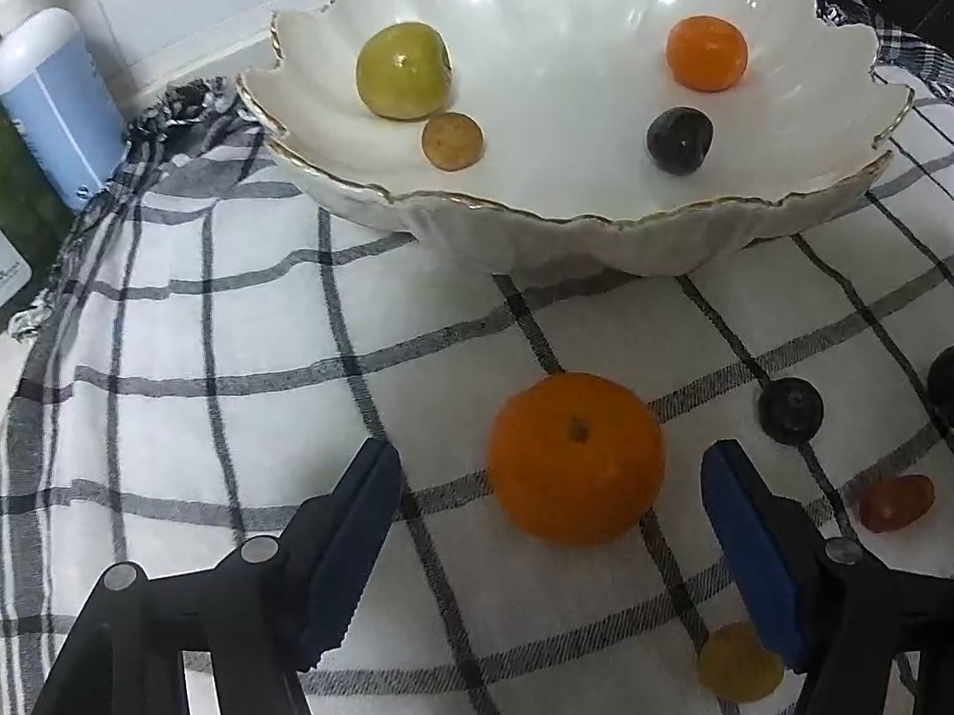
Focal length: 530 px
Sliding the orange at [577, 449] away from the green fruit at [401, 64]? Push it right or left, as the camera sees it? Right.
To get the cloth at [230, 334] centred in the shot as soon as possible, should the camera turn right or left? Left.
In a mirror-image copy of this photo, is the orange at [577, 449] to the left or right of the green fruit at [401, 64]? Left.
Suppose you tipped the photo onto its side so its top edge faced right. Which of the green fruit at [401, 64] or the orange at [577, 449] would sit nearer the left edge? The orange.
